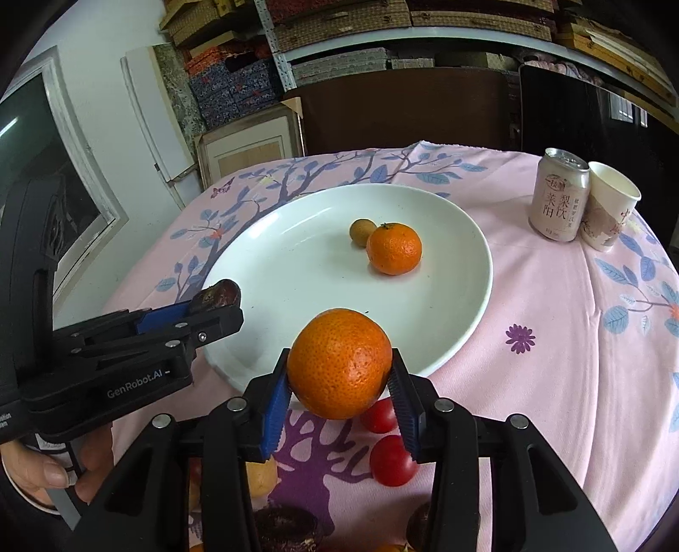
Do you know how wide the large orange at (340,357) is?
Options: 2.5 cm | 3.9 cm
3.9 cm
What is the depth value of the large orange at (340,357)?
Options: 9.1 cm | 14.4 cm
9.1 cm
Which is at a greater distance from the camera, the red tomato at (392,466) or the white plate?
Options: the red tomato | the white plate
the white plate
